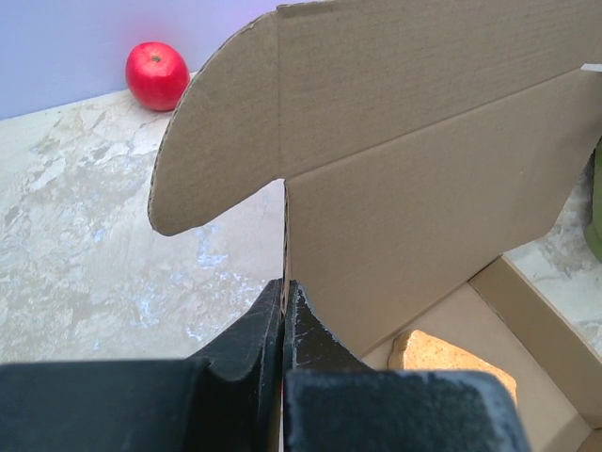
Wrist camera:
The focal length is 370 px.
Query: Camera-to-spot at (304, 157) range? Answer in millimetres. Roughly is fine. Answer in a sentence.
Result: The distance from the camera to the spot at (304, 157) is 140 millimeters.
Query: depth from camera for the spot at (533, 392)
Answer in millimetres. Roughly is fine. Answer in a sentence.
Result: The spot at (533, 392) sits 366 millimeters from the camera.
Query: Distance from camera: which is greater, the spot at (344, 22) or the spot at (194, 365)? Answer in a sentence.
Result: Of the spot at (344, 22) and the spot at (194, 365), the camera is farther from the spot at (344, 22).
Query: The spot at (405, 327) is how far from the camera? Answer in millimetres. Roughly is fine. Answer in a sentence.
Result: The spot at (405, 327) appears at a camera distance of 373 millimeters.
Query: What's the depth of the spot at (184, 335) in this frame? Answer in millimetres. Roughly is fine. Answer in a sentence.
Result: The camera sees the spot at (184, 335) at a depth of 357 millimeters.
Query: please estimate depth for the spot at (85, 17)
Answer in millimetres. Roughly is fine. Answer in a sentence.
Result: The spot at (85, 17) sits 405 millimeters from the camera.
